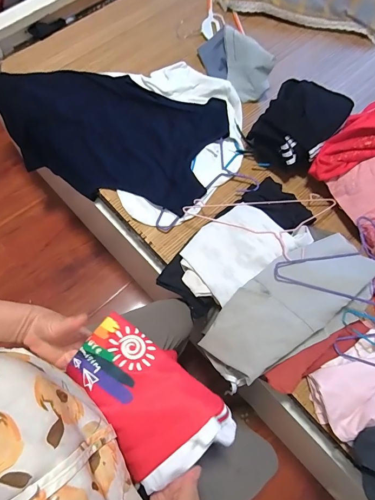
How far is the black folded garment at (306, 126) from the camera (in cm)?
78.1
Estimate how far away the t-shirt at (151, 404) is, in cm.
40.7
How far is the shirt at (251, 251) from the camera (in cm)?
67.2
